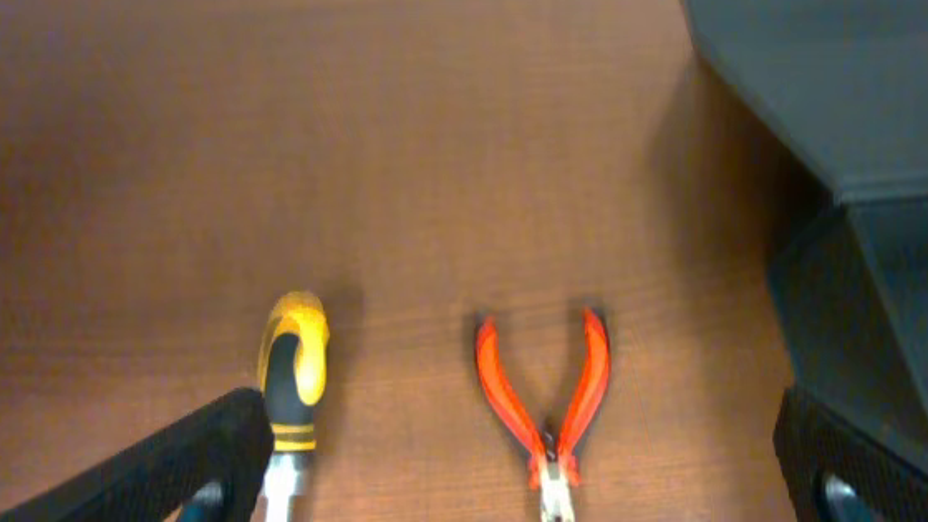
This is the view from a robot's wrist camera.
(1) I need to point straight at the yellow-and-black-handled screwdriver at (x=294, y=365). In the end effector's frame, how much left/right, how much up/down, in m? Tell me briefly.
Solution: Go 0.108 meters left and 0.096 meters down.
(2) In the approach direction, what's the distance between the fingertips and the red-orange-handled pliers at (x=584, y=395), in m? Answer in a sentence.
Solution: In the pointing direction, the distance still to close between the jaws and the red-orange-handled pliers at (x=584, y=395) is 0.125 meters.
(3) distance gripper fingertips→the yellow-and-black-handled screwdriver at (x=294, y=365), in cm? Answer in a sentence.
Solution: The yellow-and-black-handled screwdriver at (x=294, y=365) lies roughly 19.1 centimeters from the fingertips.
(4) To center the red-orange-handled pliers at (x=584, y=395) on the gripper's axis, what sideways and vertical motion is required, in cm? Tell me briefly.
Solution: Go 2.8 centimeters right and 11.5 centimeters down.
